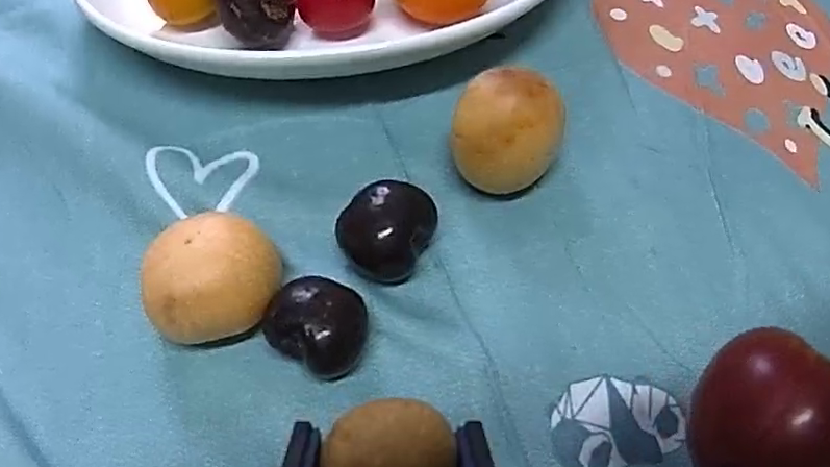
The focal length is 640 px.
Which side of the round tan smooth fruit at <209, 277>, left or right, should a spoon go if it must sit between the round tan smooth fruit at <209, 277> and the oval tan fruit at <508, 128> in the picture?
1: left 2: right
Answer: 2
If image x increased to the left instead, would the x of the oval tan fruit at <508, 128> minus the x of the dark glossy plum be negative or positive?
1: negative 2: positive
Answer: 1
